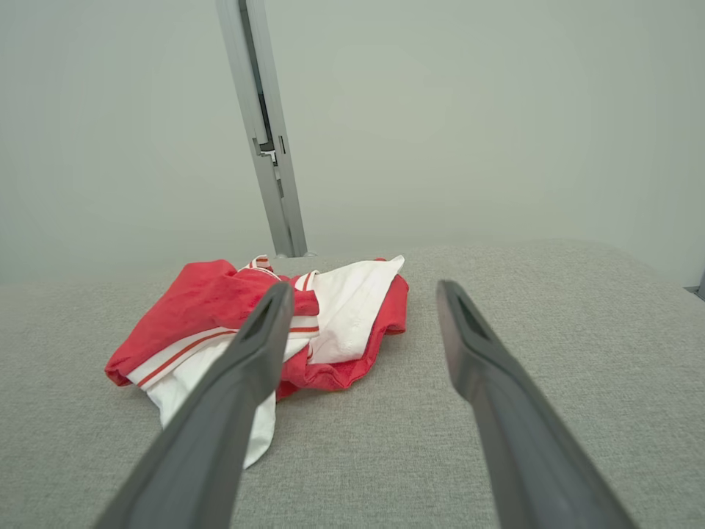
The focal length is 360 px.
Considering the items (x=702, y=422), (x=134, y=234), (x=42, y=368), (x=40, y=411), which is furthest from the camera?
(x=134, y=234)

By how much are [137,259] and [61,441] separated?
69.3 centimetres

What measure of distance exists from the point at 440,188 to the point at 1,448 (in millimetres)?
738

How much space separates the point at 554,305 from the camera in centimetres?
36.3

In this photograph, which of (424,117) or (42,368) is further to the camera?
(424,117)

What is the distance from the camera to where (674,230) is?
0.78m

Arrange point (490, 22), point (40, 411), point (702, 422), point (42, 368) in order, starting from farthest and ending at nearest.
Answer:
point (490, 22) → point (42, 368) → point (40, 411) → point (702, 422)

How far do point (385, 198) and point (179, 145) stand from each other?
1.459ft

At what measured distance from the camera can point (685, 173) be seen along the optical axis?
2.371ft

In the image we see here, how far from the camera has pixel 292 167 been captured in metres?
0.76

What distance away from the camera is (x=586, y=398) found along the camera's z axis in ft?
0.86

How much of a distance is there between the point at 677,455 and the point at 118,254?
40.15 inches

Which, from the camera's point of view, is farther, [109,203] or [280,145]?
[109,203]

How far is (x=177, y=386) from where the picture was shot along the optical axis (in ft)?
0.89

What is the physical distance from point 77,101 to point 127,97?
11.0cm

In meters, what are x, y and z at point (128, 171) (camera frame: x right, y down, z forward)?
(-0.486, -0.202, 0.775)

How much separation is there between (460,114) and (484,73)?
0.08 m

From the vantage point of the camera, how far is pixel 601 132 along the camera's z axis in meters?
0.70

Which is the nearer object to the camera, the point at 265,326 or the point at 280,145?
the point at 265,326

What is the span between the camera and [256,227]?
0.82 m

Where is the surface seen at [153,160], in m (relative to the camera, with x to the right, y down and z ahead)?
(-0.422, -0.221, 0.762)

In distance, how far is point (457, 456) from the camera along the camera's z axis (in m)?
0.23

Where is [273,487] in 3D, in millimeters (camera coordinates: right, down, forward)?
(-50, 141, 227)
